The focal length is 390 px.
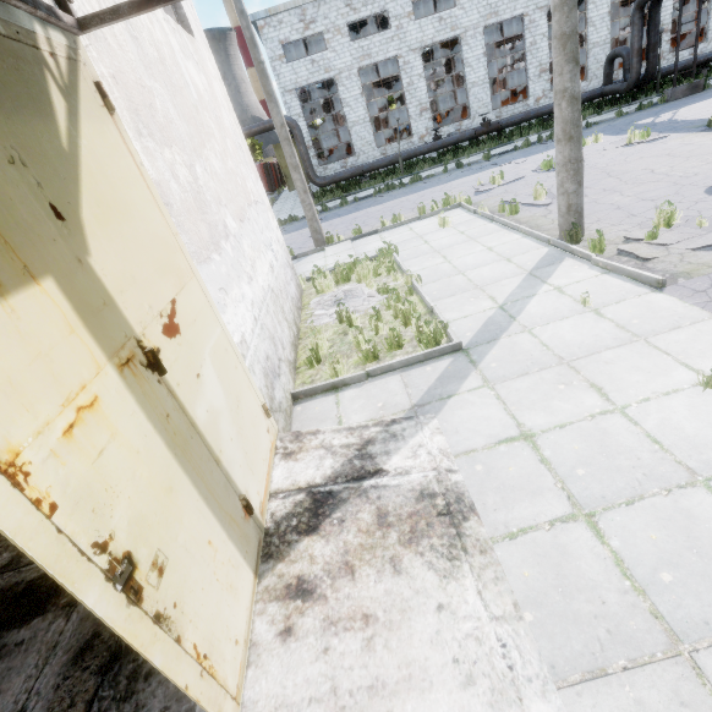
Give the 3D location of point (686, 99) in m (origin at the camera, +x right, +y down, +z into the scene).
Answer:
(16.88, -13.07, 19.17)

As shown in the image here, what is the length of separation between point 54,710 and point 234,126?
8.89 m

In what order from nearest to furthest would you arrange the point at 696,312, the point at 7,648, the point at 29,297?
the point at 29,297
the point at 7,648
the point at 696,312

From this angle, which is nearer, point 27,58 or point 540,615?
point 27,58

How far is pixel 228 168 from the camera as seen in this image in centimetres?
644

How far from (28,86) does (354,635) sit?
13.1 feet

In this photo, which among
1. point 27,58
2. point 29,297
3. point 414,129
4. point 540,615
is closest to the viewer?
point 29,297

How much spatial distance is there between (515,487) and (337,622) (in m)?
1.93

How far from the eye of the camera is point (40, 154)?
2.20 meters

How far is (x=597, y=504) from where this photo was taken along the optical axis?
3.28m

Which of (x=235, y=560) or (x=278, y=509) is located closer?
(x=235, y=560)

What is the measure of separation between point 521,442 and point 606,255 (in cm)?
508

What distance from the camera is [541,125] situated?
27191mm

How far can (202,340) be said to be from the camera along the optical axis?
138 inches

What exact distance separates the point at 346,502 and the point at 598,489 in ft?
7.40

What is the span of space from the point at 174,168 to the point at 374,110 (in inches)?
1856

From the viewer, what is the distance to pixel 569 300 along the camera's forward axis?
20.2 ft

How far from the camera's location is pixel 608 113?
2302 cm

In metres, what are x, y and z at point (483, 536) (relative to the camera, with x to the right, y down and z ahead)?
(1.09, 1.54, 3.34)

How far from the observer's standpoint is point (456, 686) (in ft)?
8.10

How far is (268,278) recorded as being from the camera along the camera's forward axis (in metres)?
6.92

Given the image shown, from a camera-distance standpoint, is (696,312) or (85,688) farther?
(696,312)

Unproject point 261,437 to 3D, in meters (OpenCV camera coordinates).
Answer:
(-1.00, 0.86, 4.21)
